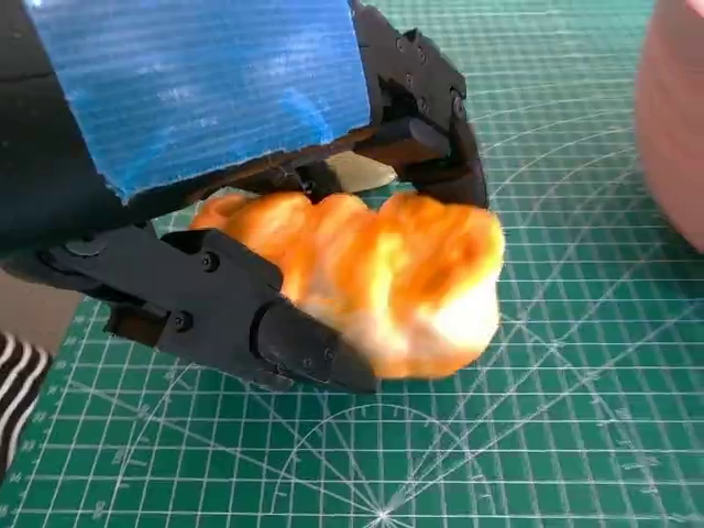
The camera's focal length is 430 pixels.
Question: So which is further, the point at (582, 194) or the point at (604, 497)?
Answer: the point at (582, 194)

Question: How much distance separates the camera from the point at (575, 264) (inches)? Roughly is fine.
Answer: ~7 inches

Question: Estimate how far the point at (575, 264) lies from the point at (673, 349) in the physical scene. Report lengths in inches. Roughly is fine.
Answer: ~2 inches

